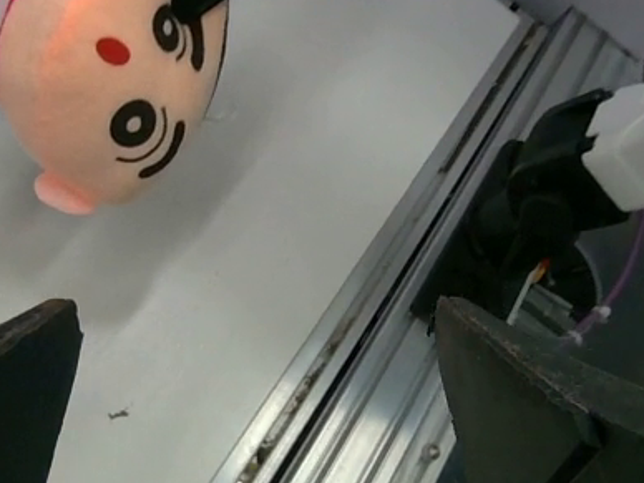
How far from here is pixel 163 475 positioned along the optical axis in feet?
1.276

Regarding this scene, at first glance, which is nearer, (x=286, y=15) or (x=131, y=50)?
(x=131, y=50)

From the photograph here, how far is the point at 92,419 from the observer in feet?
1.264

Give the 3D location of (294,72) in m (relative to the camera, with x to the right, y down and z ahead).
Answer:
(-0.023, -0.138, 0.531)

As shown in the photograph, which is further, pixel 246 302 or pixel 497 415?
pixel 246 302

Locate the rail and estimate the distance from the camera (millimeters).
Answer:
[327,397], 449 millimeters

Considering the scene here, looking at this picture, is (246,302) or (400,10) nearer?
(246,302)

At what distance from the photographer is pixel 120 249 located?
1.403 ft

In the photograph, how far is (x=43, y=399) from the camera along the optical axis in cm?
12.6

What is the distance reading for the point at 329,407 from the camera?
0.445 m

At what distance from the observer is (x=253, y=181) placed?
18.98 inches

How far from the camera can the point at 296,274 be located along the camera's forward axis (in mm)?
469

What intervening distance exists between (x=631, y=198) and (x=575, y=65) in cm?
30.1

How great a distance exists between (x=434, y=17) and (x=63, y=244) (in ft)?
1.301

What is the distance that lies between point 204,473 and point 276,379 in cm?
7.6

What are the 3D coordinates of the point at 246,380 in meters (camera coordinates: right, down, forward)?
(-0.050, 0.092, 0.429)

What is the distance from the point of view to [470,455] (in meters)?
0.129

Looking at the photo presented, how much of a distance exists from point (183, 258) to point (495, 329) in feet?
1.132
